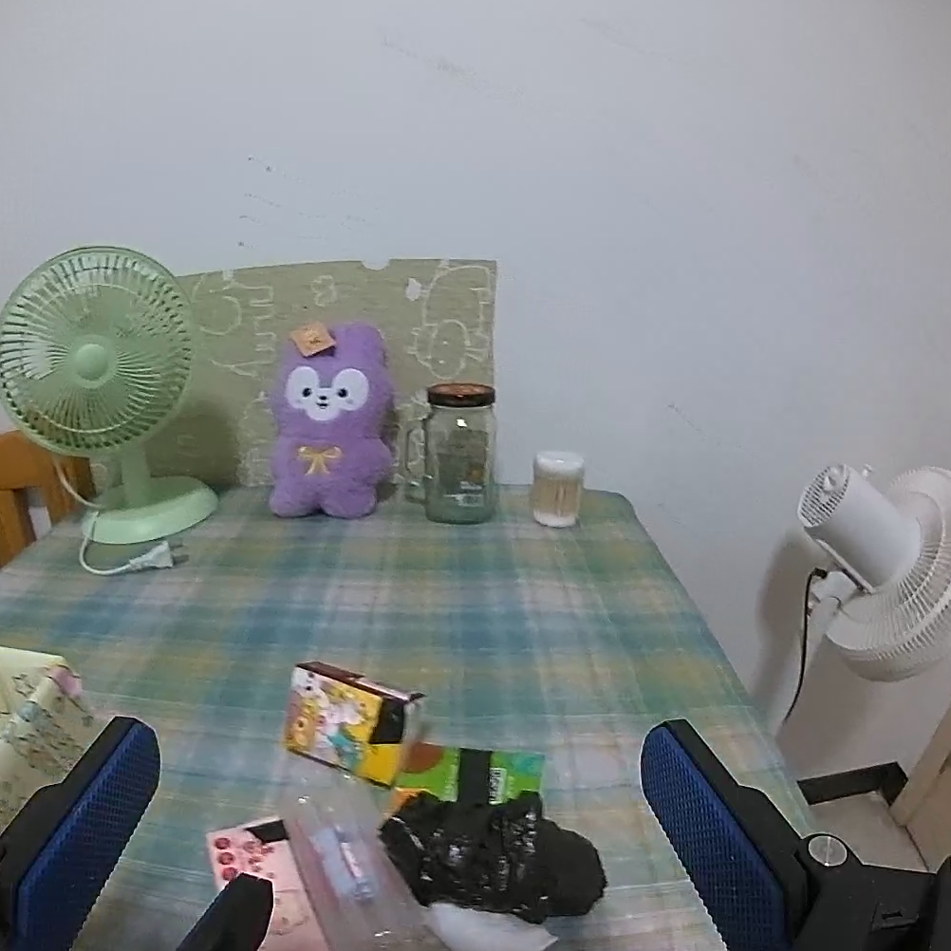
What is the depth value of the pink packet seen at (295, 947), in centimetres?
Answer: approximately 21.1cm
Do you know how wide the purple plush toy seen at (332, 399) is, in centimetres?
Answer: approximately 12.2cm
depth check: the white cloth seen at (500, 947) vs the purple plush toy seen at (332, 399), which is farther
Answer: the purple plush toy
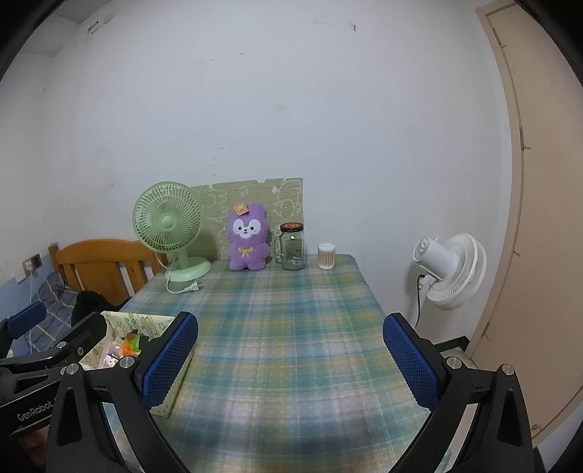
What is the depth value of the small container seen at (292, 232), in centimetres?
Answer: approximately 67.2cm
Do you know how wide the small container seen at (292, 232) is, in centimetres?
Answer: approximately 7.2cm
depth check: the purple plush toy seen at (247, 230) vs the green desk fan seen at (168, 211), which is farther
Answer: the purple plush toy
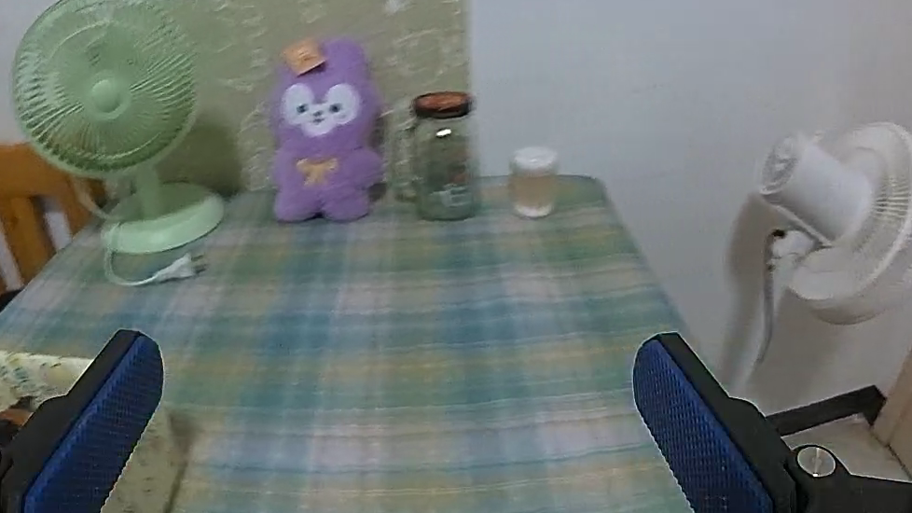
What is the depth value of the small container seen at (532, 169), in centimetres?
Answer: approximately 65.5cm
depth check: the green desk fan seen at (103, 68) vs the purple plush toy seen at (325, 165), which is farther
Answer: the purple plush toy
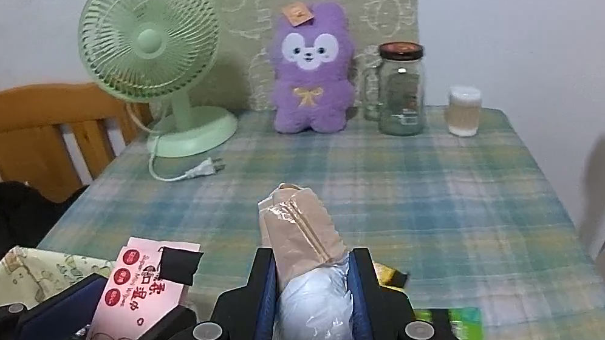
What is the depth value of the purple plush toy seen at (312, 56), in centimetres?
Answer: approximately 58.3cm
